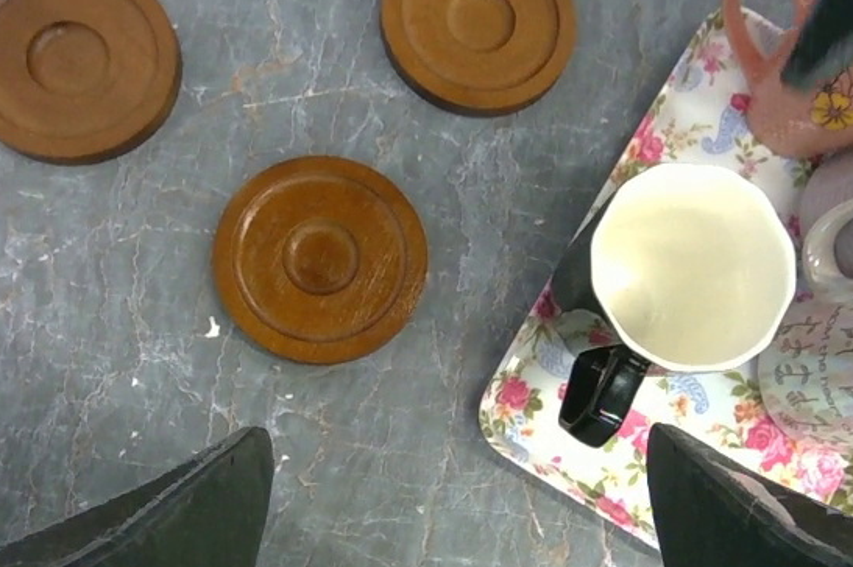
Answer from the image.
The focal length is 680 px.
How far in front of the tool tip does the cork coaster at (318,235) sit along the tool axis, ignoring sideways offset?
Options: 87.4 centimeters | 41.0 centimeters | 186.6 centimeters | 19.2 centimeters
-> 19.2 centimeters
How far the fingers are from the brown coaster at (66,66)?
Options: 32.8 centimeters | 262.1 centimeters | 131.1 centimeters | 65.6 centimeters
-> 32.8 centimeters
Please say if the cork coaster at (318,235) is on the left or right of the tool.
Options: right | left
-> left
